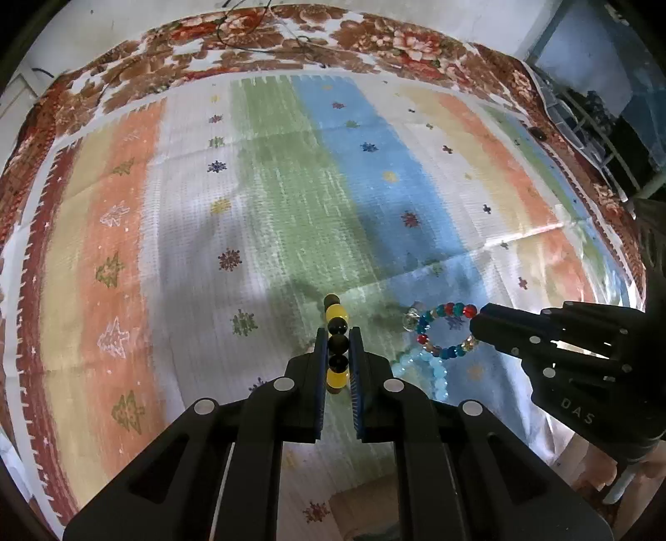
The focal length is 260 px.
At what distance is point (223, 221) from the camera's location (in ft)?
0.73

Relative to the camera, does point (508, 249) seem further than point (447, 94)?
No

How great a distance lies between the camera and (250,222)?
0.23 metres

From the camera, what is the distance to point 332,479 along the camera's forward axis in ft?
0.52

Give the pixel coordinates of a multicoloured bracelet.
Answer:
[441, 329]

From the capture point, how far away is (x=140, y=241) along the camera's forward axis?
196 millimetres

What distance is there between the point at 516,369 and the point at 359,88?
1.639ft

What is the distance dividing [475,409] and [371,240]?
0.20 metres

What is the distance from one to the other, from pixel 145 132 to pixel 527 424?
24.57 inches

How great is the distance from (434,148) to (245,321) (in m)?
0.35

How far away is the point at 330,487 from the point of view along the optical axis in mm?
155

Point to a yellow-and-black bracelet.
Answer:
(336,333)

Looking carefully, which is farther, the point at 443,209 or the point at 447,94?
the point at 447,94

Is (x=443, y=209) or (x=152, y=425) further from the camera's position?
(x=443, y=209)

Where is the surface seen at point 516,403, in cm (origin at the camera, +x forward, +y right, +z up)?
(20.2, 19.5, -14.0)

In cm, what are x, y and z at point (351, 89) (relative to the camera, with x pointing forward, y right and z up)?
(36.9, 2.5, 33.1)

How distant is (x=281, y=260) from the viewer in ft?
0.73

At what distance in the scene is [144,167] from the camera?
22.8 cm

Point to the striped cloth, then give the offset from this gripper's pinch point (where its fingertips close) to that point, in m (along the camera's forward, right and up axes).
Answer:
(291,200), offset (0.117, -0.046, 0.110)

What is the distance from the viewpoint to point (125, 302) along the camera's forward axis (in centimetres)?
17.3

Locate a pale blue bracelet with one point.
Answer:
(438, 369)
